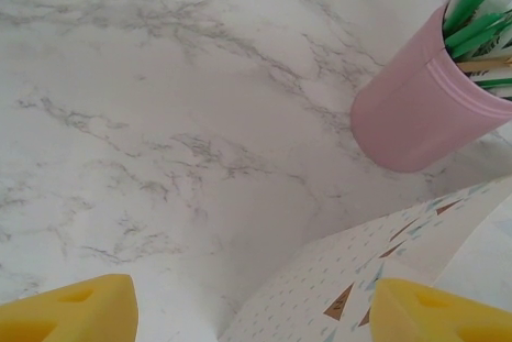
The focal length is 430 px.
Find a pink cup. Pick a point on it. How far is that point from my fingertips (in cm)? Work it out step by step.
Where the fingertips would meet: pixel (255, 300), depth ≈ 9.5 cm
Pink cup: pixel (422, 109), depth ≈ 34.0 cm
Forward = object depth - fingertip depth = 34.0 - 9.5 = 24.5 cm
Right of the fingertips ≈ 13.6 cm
Down from the fingertips ≈ -7.5 cm
Straight-line distance = sqrt(forward^2 + right^2 + down^2) = sqrt(24.5^2 + 13.6^2 + (-7.5)^2) = 29.0 cm
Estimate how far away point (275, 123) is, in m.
0.427
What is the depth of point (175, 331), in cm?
35.1
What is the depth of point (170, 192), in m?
0.385
